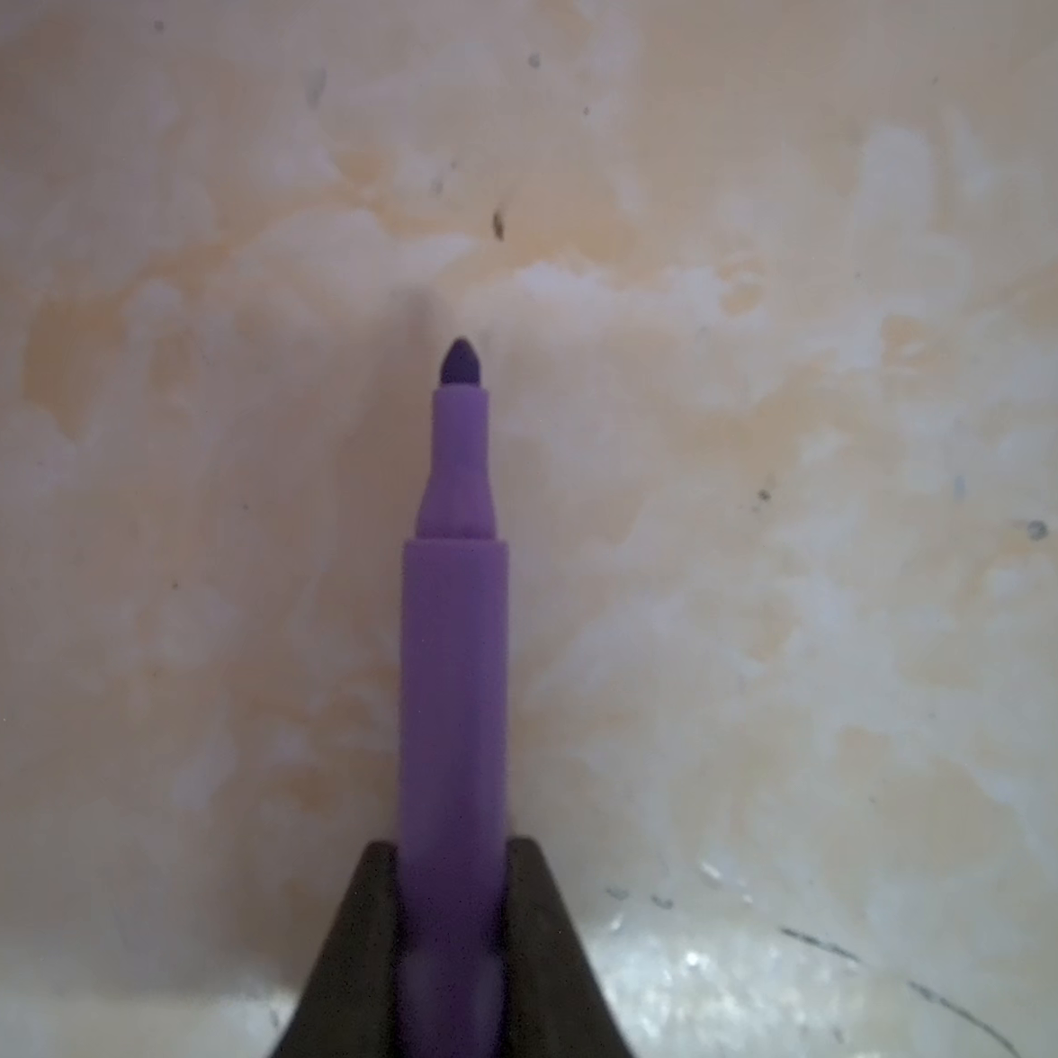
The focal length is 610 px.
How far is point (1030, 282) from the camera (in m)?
0.10
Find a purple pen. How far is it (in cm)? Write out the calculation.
Location: (457, 556)
Edge pixels: (400, 708), (505, 709)
Apparent size = sqrt((505 - 400)^2 + (709 - 708)^2) = 105 px
Physical size ≈ 1.4 cm
Depth = focal length * physical size / apparent size = 610 * 1.4 / 105 = 8.1 cm
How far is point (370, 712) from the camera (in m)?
0.10
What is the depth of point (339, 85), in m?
0.10
